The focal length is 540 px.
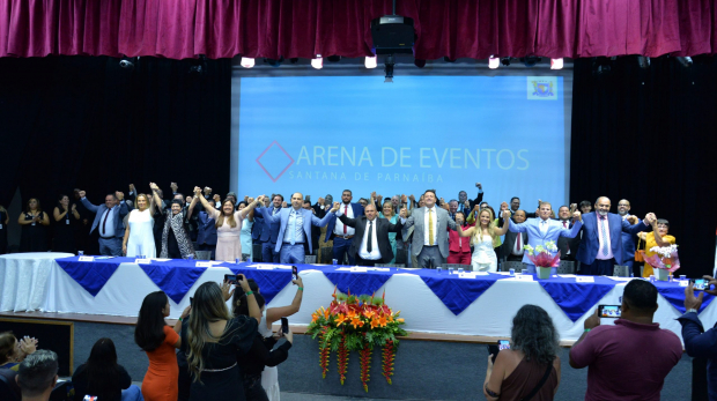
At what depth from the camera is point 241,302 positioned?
8.91ft

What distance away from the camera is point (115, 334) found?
14.9 feet

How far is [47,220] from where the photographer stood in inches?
323

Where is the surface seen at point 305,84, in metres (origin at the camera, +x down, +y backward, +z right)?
(-1.94, -9.09, -0.88)

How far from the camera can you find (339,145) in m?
8.87

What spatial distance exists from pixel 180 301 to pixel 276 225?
272 centimetres

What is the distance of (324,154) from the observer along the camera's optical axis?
888 cm

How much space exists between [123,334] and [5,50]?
4.63 m

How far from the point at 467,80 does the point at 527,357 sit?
726 cm

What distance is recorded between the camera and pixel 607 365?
2.00m

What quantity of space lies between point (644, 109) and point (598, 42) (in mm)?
2764

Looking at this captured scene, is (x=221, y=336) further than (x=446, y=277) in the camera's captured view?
No

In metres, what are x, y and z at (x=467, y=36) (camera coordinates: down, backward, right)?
(-1.91, -6.30, 1.27)

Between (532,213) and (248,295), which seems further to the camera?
(532,213)

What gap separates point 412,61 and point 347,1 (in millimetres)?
2704

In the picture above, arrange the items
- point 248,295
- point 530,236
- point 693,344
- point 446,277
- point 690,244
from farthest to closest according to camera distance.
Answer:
point 690,244, point 530,236, point 446,277, point 248,295, point 693,344

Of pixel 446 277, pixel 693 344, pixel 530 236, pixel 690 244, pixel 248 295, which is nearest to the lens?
pixel 693 344

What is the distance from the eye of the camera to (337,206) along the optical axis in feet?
18.8

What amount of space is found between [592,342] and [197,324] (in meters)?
1.58

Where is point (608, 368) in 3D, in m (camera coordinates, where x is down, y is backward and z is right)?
(0.62, -2.00, 0.92)

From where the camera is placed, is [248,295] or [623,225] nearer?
[248,295]

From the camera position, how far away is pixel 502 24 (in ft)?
20.4

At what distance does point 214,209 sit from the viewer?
604 cm
